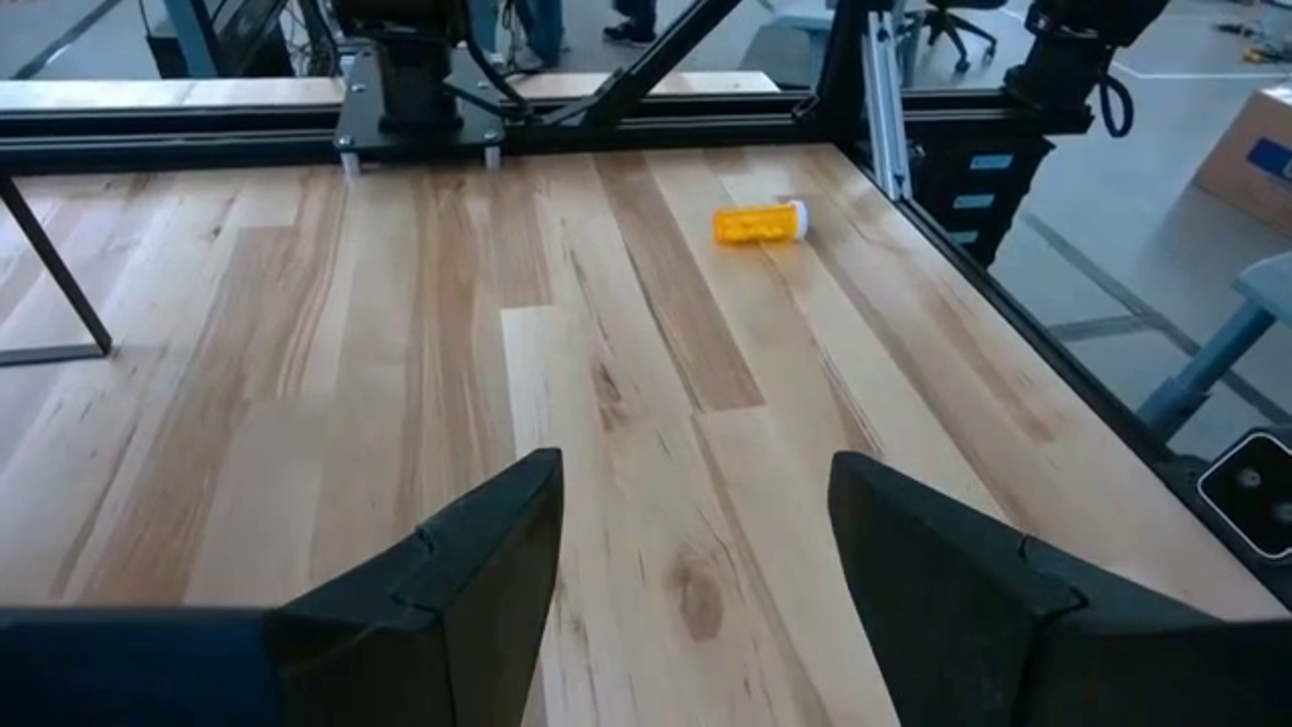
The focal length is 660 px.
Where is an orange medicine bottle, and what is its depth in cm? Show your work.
Position in the image: (774, 223)
Endpoints: (713, 225), (806, 220)
Size in the image = √((806 − 713)² + (225 − 220)²) = 93 px
True size ≈ 6.5 cm
Distance = focal length × true size / size in the image = 660 × 6.5 / 93 = 46.1 cm
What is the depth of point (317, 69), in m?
2.154
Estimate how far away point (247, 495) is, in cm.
28.3
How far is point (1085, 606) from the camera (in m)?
0.059
